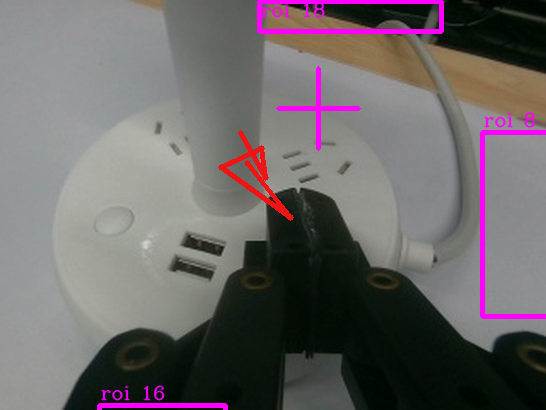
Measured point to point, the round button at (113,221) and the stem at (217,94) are 2 inches apart.
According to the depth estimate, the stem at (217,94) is 3 inches from the camera.
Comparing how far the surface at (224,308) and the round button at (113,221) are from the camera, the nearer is the surface at (224,308).
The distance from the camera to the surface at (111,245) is 4 inches.
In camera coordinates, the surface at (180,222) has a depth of 5 inches.
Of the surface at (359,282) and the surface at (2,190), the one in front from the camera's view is the surface at (359,282).
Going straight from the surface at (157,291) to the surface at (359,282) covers 2 inches.
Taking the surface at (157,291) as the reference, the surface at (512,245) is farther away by 2 inches.
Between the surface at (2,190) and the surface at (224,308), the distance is 6 inches.
